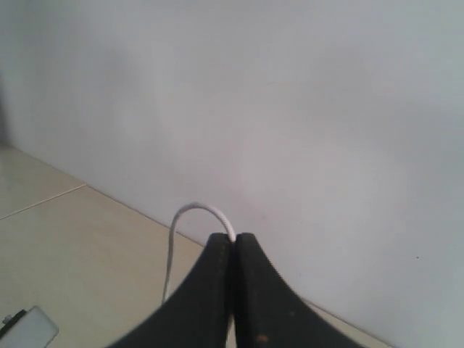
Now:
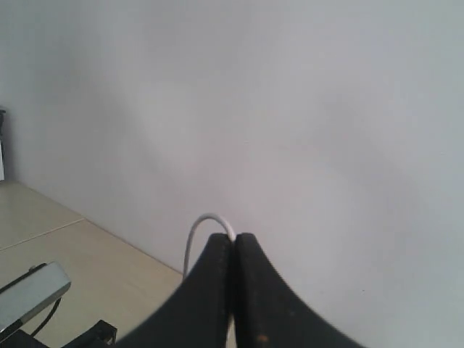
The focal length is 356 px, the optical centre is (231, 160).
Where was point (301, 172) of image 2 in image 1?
[340, 115]
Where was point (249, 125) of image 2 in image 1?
[272, 59]
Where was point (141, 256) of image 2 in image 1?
[150, 222]
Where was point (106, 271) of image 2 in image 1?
[111, 240]
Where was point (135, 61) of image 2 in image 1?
out of view
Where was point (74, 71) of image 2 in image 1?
[57, 12]
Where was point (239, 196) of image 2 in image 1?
[260, 150]
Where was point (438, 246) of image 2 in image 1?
out of view
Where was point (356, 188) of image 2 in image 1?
[416, 130]
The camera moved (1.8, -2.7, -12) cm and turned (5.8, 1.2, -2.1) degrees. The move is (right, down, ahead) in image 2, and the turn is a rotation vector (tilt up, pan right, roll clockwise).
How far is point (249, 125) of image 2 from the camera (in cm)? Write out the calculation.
Match in image 1: (272, 59)
Lens distortion: small
Corrected for the turn = (272, 59) rotated by (-5.8, -1.2, 2.1) degrees = (267, 99)
Disparity in y = 99 - 125 = -26 px
Pixels from centre = 99 - 160 = -61 px
Depth = (focal length * move down - pixels from centre * move ahead) / disparity = (356 * (-2.7) - (-61) * (-12)) / (-26) = (-961.2 - 732) / (-26) = -1693.2 / (-26) = 65.1 cm
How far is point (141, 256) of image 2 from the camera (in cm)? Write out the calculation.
Match in image 1: (150, 222)
Lens distortion: small
Corrected for the turn = (150, 222) rotated by (-5.8, -1.2, 2.1) degrees = (137, 257)
Disparity in x = 137 - 141 = -4 px, too small to triangulate
Estimated depth ~ 94.9 cm
